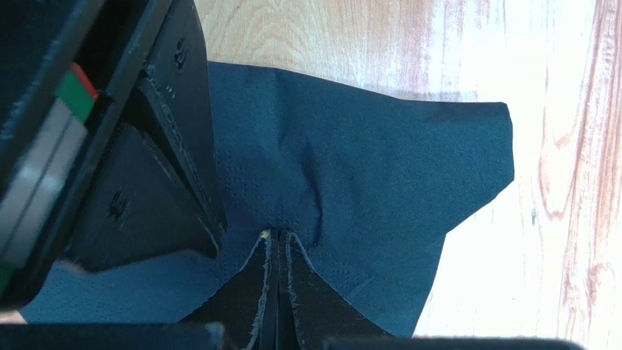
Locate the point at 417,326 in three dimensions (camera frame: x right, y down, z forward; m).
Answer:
(0.037, 0.053, 0.158)

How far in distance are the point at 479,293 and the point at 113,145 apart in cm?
13.4

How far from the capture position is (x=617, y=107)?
0.152 meters

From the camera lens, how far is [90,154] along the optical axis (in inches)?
2.31

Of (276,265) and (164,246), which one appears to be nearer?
(164,246)

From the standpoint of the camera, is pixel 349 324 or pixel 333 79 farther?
pixel 333 79

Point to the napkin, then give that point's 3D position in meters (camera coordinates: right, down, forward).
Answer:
(375,164), at (0.020, -0.003, 0.147)

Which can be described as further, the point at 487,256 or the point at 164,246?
the point at 487,256

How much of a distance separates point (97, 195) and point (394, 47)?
0.365ft

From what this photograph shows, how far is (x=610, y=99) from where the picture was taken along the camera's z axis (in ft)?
0.496

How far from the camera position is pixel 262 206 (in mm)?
152

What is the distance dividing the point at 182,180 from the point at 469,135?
9.3 cm

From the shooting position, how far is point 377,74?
0.489 feet

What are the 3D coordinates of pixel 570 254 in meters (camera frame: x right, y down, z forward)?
(0.087, 0.027, 0.156)

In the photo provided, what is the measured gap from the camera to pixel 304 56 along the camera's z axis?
149 mm

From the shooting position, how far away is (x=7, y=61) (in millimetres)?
47

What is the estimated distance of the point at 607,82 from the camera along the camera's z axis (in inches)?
5.93

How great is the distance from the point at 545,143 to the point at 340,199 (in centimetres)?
6.9
